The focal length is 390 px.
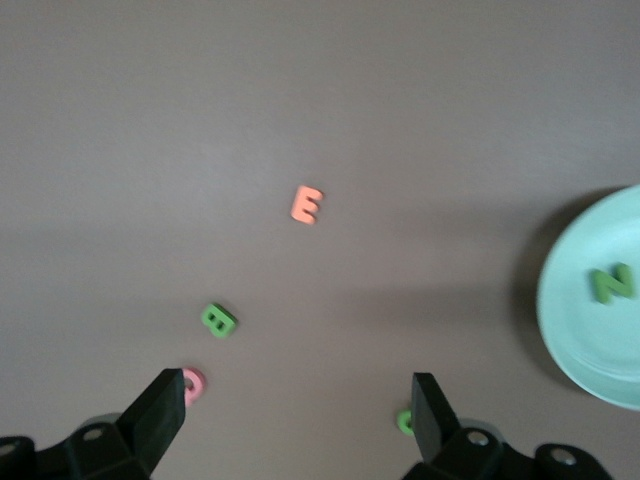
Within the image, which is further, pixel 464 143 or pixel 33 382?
pixel 33 382

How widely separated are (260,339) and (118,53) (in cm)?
30.6

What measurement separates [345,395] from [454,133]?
27.1 cm

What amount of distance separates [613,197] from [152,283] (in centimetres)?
42.5

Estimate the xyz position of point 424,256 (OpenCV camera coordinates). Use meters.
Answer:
(0.095, 0.011, 0.362)

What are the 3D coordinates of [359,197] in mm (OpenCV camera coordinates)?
(34, -44, 361)

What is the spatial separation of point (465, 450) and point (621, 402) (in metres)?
0.336

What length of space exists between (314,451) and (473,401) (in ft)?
0.554

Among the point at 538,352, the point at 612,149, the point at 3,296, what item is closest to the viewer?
the point at 612,149

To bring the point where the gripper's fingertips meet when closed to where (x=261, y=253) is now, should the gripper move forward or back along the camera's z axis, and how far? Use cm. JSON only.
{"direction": "forward", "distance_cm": 21.2}

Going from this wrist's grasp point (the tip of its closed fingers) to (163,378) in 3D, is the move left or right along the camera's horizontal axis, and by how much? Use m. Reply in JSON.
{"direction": "left", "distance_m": 0.047}

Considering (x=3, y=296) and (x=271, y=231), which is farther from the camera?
(x=3, y=296)

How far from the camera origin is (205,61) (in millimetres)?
357

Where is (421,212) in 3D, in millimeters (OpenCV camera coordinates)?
(91, -29, 357)

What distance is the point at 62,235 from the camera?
392 millimetres

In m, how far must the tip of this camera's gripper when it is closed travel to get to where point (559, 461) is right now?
0.099

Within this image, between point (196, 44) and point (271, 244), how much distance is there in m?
0.198

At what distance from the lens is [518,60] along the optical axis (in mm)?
333

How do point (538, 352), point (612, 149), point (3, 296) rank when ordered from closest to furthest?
point (612, 149) < point (538, 352) < point (3, 296)

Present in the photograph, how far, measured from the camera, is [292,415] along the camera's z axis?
0.396 meters

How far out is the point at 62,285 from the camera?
400 millimetres

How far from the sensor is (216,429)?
406mm

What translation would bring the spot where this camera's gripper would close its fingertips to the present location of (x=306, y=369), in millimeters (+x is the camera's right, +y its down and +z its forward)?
(-6, 63, 223)

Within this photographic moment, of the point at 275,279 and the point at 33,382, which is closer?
the point at 275,279

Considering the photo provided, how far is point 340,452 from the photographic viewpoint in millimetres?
396

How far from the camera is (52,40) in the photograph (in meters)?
0.367

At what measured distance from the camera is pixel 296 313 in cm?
38.1
